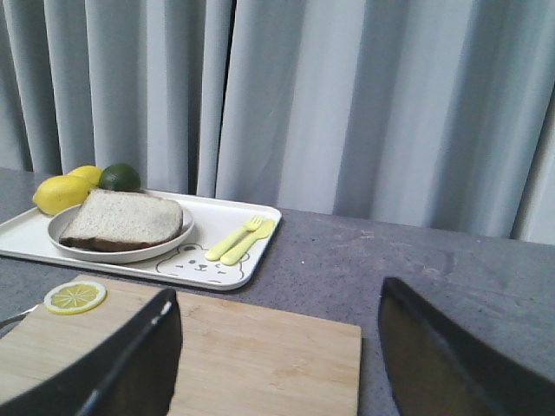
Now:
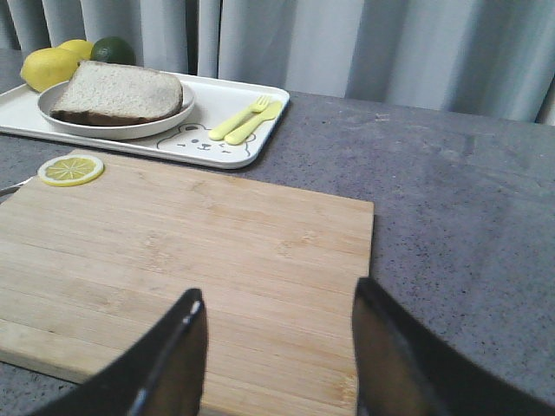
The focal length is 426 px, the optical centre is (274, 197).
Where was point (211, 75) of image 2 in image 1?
[209, 194]
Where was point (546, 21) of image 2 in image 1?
[508, 149]
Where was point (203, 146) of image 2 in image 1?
[200, 266]
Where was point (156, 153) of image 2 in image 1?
[156, 277]
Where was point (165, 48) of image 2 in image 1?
[167, 170]
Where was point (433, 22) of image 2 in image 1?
[407, 151]
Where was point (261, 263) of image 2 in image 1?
[253, 395]
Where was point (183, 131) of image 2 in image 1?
[181, 251]
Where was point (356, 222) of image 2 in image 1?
[345, 348]
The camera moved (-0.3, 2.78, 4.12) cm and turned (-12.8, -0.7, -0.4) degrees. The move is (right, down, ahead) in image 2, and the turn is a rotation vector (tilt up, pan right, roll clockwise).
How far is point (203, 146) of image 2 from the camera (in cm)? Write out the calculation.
In image 1: (200, 266)
Lens distortion: small
With the camera's turn undone = (200, 266) rotated by (12.8, 0.7, 0.4) degrees = (206, 170)
Disparity in y = 170 - 146 = 24 px
Pixels from centre = 170 - 197 = -27 px
Depth = (focal length * move down - pixels from centre * move ahead) / disparity = (426 * 2.78 - (-27) * 4.12) / 24 = (1184.28 - (-111.24)) / 24 = 1295.52 / 24 = 54.0 cm
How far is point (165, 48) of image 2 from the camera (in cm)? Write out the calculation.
In image 1: (167, 170)
Lens distortion: small
With the camera's turn undone = (167, 170) rotated by (12.8, 0.7, 0.4) degrees = (169, 71)
Disparity in y = 71 - 48 = 23 px
Pixels from centre = 71 - 197 = -126 px
Depth = (focal length * move down - pixels from centre * move ahead) / disparity = (426 * 2.78 - (-126) * 4.12) / 23 = (1184.28 - (-519.12)) / 23 = 1703.4 / 23 = 74.1 cm
